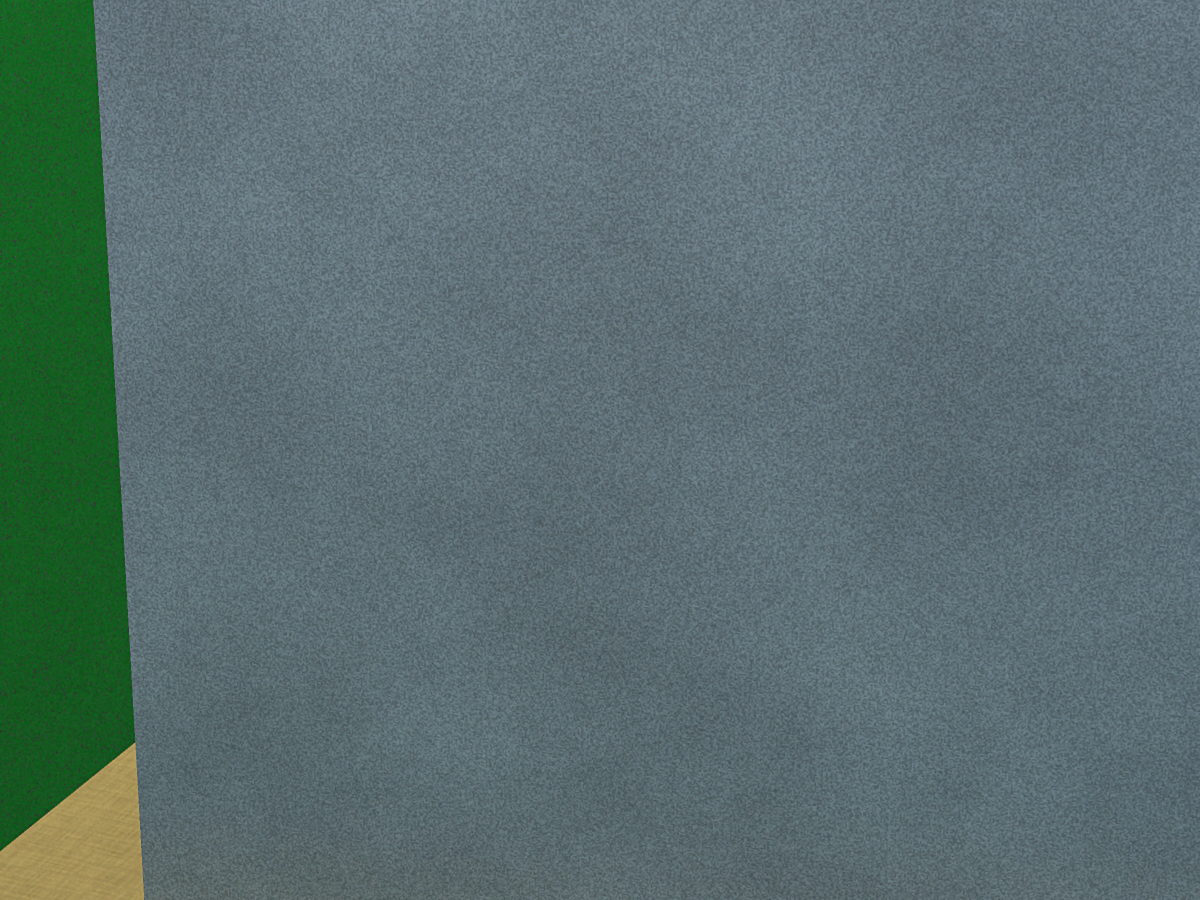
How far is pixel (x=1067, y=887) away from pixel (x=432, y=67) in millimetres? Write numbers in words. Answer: one hundred ninety-seven millimetres
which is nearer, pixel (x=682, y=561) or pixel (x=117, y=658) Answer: pixel (x=682, y=561)
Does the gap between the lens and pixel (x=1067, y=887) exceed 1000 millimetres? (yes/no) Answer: no
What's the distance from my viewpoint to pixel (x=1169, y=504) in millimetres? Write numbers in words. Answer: six hundred three millimetres
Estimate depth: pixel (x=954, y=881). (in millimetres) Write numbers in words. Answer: six hundred forty-three millimetres
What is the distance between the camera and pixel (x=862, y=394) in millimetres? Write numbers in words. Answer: six hundred twelve millimetres
